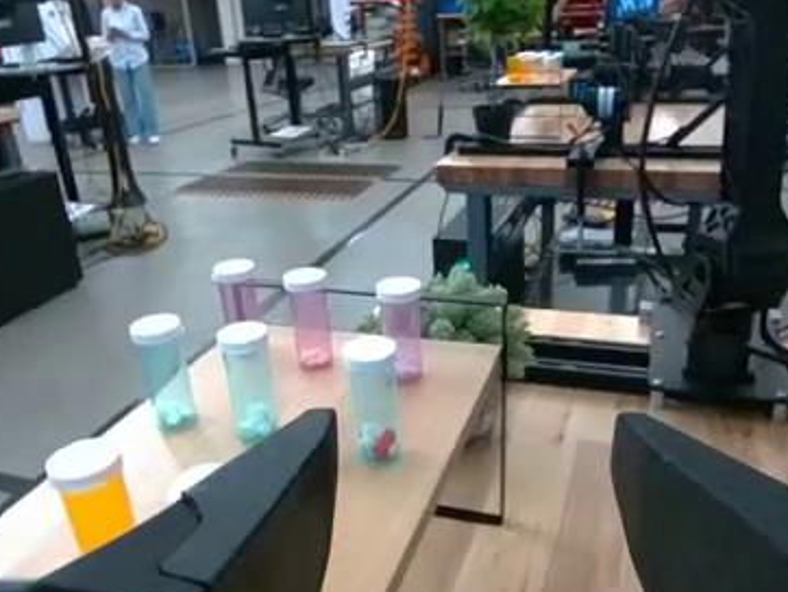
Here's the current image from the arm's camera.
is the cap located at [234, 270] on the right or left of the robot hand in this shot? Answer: left
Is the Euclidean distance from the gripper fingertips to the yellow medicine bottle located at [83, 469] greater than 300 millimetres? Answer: No
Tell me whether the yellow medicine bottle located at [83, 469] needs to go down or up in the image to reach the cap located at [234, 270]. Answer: up
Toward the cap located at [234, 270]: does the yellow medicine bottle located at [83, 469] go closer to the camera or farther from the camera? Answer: farther
